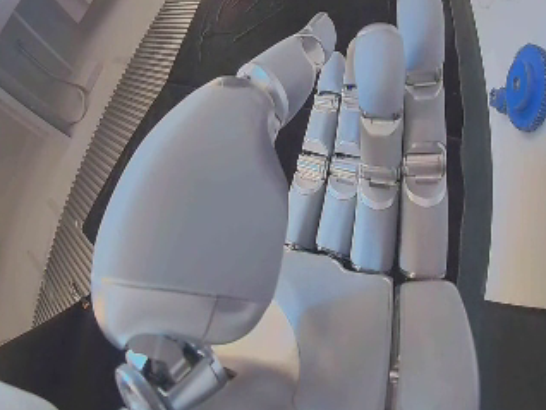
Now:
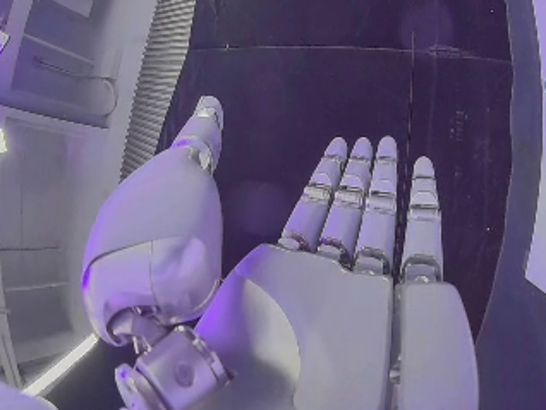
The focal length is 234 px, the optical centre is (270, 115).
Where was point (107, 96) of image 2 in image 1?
[77, 105]
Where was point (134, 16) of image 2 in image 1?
[122, 38]
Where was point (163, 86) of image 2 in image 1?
[134, 111]
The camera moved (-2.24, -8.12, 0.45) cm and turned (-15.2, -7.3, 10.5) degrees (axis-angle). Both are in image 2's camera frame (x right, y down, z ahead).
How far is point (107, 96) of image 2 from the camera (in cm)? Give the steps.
Match in image 1: (77, 105)
Lens distortion: too large to triangulate
Depth by eye ~ 144.3 cm
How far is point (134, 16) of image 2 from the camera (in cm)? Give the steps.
Match in image 1: (122, 38)
Lens distortion: too large to triangulate
Depth by eye ~ 148.9 cm
